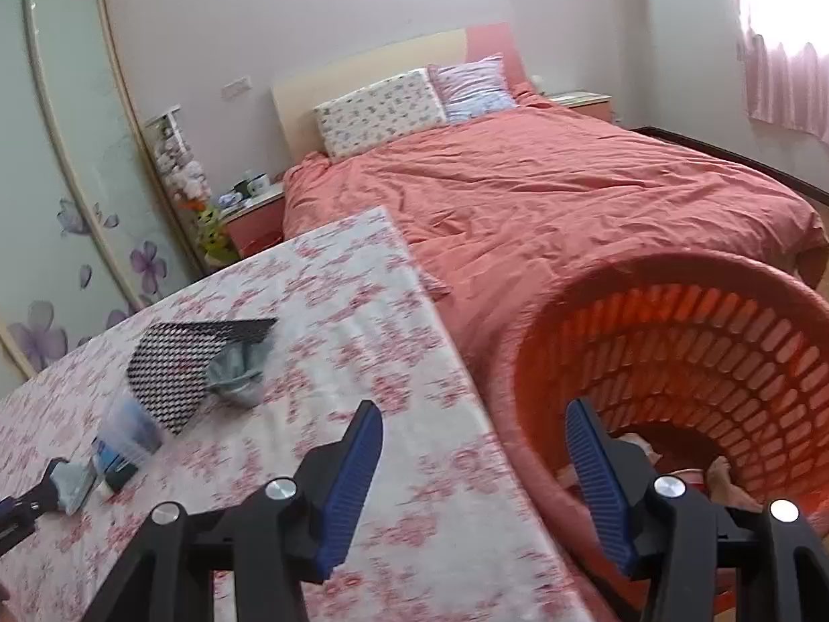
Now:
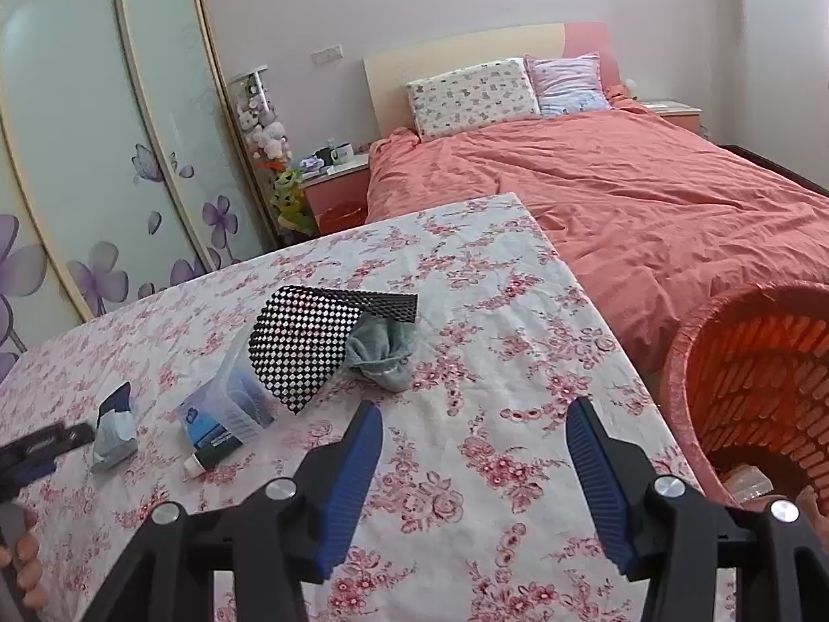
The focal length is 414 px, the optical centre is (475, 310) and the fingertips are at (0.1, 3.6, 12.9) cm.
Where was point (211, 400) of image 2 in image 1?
[105, 432]
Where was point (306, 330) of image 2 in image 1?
[178, 361]
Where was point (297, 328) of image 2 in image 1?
[169, 360]
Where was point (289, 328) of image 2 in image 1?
[162, 361]
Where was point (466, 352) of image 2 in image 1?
[309, 364]
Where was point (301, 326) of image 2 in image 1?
[173, 358]
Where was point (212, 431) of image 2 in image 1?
[115, 459]
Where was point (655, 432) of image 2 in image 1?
[468, 421]
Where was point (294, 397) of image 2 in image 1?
[173, 421]
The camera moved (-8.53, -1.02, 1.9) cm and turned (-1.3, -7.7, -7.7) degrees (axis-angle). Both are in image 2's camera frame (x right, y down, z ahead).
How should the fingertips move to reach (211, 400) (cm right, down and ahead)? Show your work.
Same point in image 1: (105, 432)
Lens distortion: too large to triangulate
Estimated depth ~ 20.4 cm
Right of the camera ~ -15.6 cm
Down from the camera ~ 5.3 cm
Offset = (right, down, depth) - fingertips = (-15.6, 5.3, 20.4) - (0.1, 3.6, 12.9) = (-15.7, 1.7, 7.5) cm
Between the fingers? no
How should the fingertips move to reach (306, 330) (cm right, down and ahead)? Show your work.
Same point in image 1: (178, 361)
Lens distortion: too large to triangulate
Estimated depth ~ 27.6 cm
Right of the camera ~ -12.0 cm
Down from the camera ~ 1.4 cm
Offset = (right, down, depth) - fingertips = (-12.0, 1.4, 27.6) - (0.1, 3.6, 12.9) = (-12.1, -2.2, 14.7) cm
Between the fingers? no
